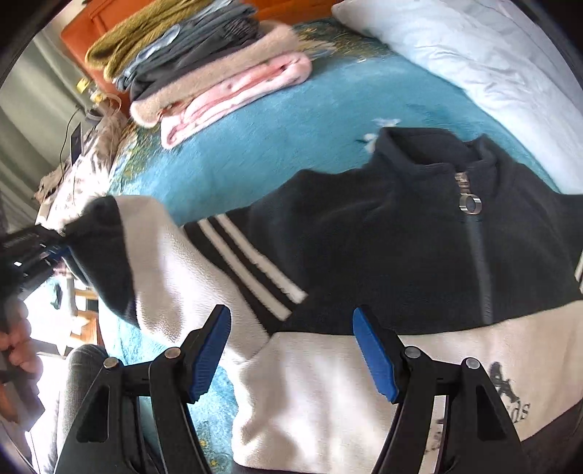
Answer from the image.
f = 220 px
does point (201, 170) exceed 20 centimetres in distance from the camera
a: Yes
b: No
a
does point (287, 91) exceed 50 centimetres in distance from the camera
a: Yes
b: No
b
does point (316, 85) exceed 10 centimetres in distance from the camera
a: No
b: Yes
b
